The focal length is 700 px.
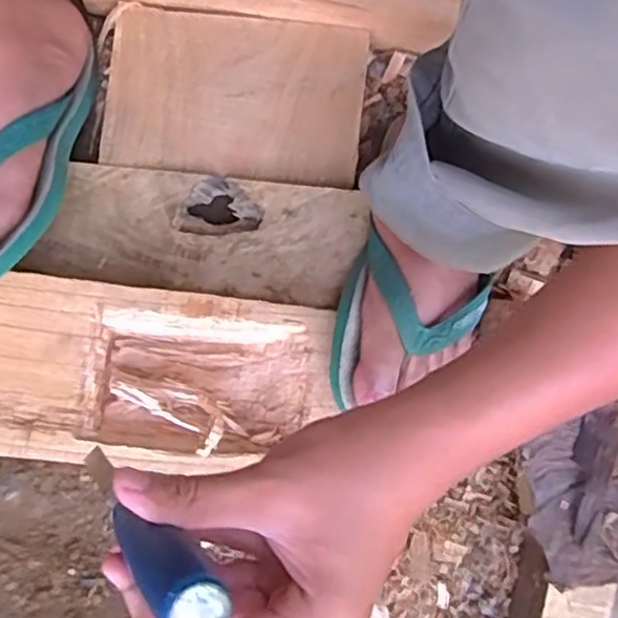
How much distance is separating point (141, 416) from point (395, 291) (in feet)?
0.63

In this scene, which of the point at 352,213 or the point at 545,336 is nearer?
the point at 545,336

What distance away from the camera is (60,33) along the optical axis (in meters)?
0.49

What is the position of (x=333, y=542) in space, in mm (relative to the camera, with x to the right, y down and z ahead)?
(9, 89, 265)

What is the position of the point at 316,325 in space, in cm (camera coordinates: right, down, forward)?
(0.5, 1.1, 46.9)

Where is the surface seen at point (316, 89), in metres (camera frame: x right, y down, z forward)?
(0.005, -0.167, 0.529)

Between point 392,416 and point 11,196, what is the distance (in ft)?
0.97

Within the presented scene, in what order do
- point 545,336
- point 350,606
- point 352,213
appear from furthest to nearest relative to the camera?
point 352,213
point 545,336
point 350,606

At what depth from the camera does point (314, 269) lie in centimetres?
49.8

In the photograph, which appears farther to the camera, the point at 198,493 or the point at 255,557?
the point at 255,557

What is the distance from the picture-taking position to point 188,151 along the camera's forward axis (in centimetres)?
51.6

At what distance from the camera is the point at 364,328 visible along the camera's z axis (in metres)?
0.44

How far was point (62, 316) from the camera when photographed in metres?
0.45

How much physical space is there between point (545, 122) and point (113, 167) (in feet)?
1.22

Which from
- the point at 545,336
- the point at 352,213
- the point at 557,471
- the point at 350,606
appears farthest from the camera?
the point at 352,213

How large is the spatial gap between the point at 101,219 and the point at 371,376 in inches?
8.99

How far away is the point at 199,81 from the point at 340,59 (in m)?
0.11

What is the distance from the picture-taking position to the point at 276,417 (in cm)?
47.0

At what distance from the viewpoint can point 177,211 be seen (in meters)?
0.51

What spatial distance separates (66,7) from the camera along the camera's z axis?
50.1 centimetres

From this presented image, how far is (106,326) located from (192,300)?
6.0cm

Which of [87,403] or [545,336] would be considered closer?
[545,336]

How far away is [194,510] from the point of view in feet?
0.87
